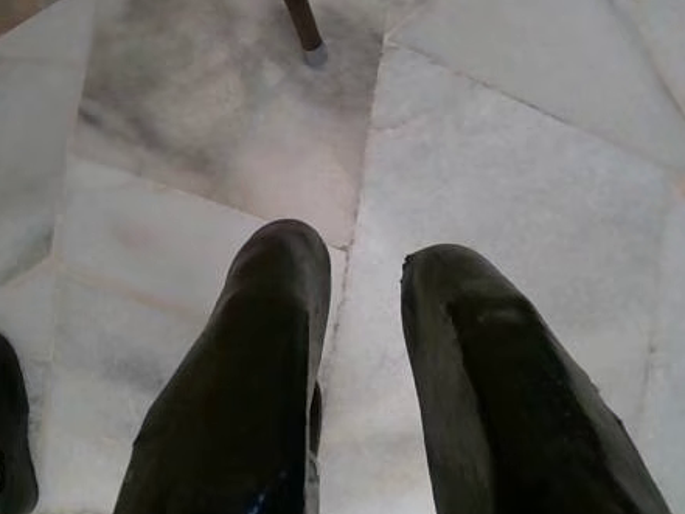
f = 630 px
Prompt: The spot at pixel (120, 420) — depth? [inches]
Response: Roughly 25.0 in.

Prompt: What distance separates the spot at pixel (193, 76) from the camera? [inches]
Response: Its depth is about 25.9 in.

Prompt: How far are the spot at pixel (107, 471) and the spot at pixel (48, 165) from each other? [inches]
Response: approx 12.7 in

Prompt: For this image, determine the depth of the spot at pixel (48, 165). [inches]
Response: I'd estimate 25.5 in.

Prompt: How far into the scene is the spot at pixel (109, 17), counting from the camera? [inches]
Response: 26.0 in, roughly.

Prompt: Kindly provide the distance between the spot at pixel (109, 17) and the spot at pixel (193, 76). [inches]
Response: Around 4.5 in.

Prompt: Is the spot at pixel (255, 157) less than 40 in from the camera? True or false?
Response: true

